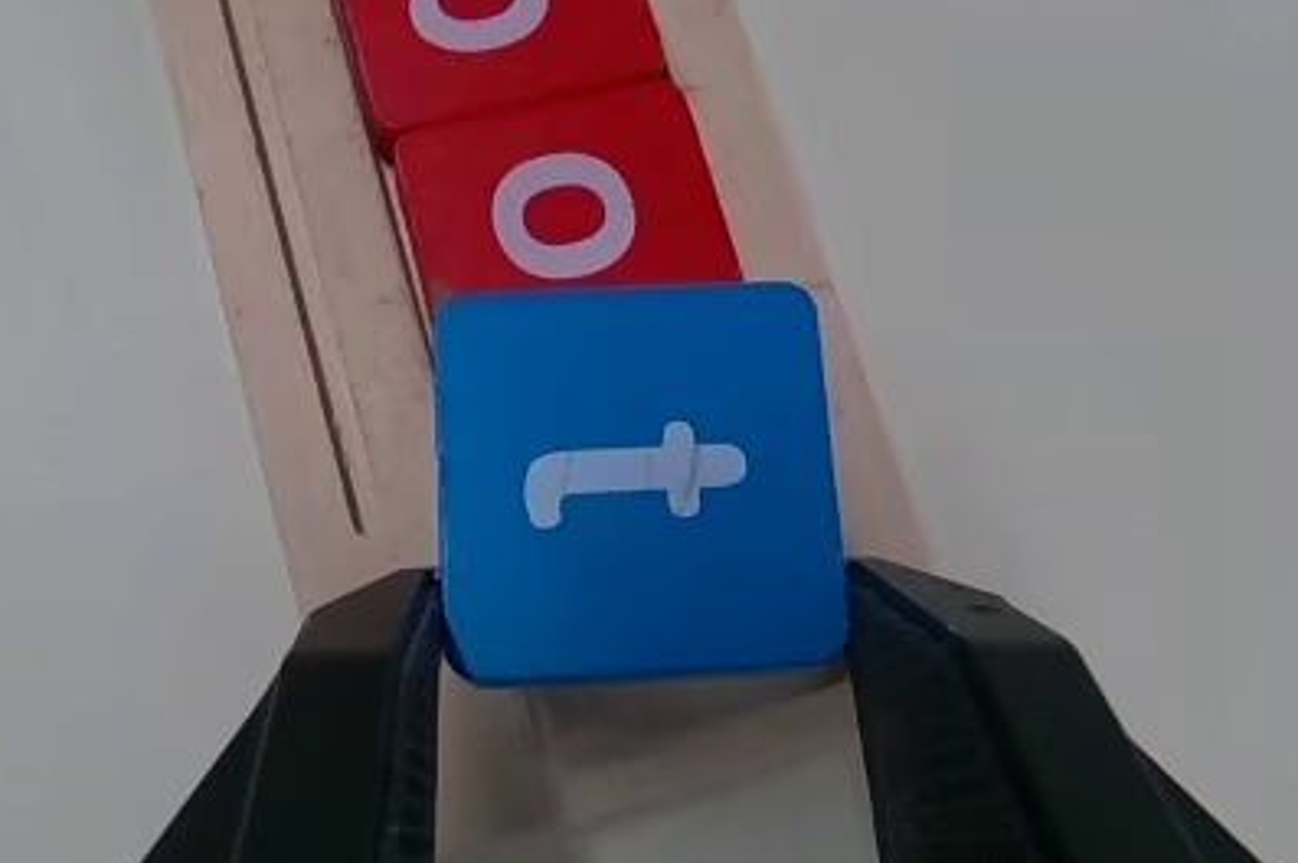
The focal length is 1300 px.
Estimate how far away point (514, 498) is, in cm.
9.6
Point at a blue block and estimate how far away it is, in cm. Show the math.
Pixel: (642, 527)
Opposite edges: (630, 287), (649, 676)
Span in pixels = √((649 − 630)² + (676 − 287)²) = 389 px
Physical span ≈ 3.0 cm
Distance from the camera = focal length × physical span ÷ span in pixels = 1300 × 3.0 ÷ 389 = 10.0 cm
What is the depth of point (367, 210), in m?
0.133
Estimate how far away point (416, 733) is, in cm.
7.9
